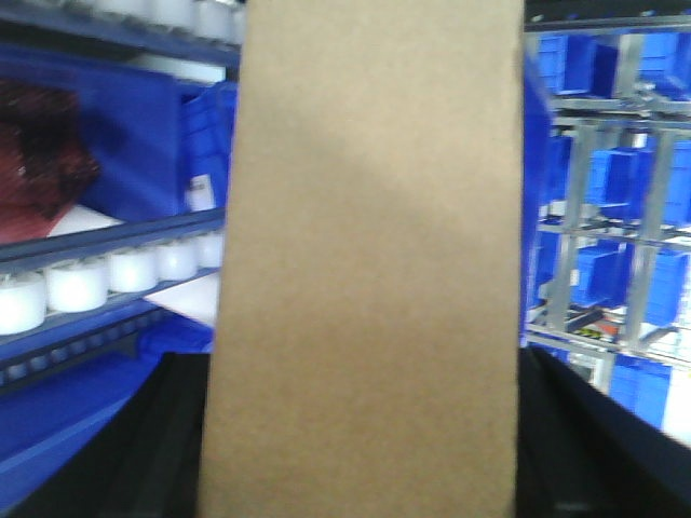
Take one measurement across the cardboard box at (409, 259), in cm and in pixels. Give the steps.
Actual span ≈ 5.0 cm
Edge pixels: (225, 255), (519, 262)
Span in the image = √((519 - 225)² + (262 - 255)²) = 294 px
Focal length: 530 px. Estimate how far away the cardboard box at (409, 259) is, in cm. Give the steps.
Distance from the camera = focal length · actual span / span in the image = 530 · 5.0 / 294 = 9.0 cm
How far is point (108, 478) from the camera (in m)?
0.074
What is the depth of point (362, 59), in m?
0.092
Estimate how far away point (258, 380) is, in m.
0.088
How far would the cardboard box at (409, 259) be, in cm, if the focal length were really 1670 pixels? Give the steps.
Distance from the camera = focal length · actual span / span in the image = 1670 · 5.0 / 294 = 28.4 cm
